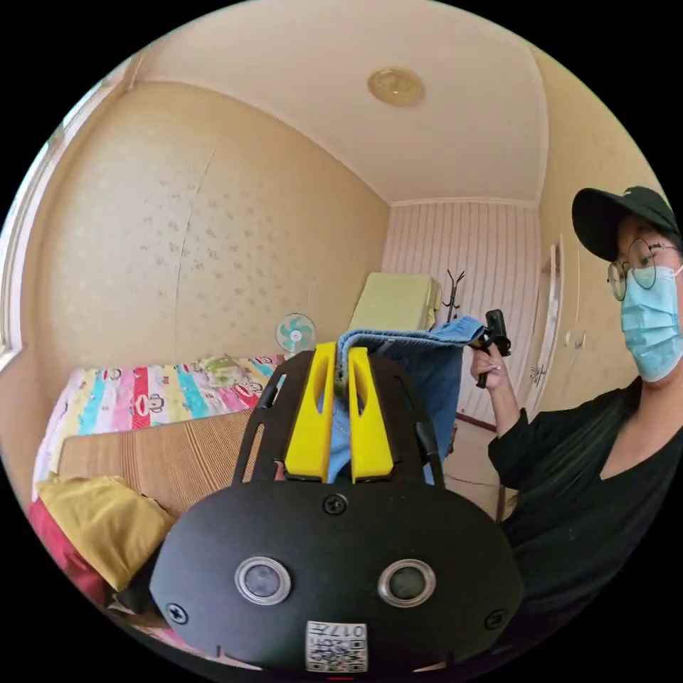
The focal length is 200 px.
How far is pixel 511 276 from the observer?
1.789m

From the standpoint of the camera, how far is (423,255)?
94.69 inches

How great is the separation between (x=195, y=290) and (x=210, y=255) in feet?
1.037

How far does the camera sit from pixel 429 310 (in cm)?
228.8

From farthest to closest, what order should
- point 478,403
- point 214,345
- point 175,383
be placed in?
point 478,403
point 214,345
point 175,383

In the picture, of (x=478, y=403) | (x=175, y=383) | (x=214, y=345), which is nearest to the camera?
(x=175, y=383)

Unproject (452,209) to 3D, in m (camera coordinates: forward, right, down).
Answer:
(2.079, 1.474, -1.886)

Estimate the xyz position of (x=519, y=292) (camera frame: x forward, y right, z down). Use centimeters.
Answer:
(176.1, 207.7, -66.2)

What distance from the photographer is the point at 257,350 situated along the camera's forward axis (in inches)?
72.81

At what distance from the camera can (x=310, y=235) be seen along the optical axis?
1.869m

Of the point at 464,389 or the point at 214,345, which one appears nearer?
the point at 214,345

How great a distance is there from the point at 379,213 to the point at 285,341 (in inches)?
87.78

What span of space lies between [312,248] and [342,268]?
1.567 feet

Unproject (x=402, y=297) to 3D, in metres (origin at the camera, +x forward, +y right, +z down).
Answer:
(2.270, 0.700, -0.606)

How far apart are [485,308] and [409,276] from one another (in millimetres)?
1022

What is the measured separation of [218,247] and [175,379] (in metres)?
1.096

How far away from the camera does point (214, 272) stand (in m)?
1.381

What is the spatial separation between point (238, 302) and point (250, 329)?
0.909 feet

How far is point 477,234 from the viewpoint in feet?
6.430

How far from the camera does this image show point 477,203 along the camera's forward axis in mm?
1865

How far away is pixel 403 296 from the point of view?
7.437 feet

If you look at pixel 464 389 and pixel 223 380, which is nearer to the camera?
pixel 223 380
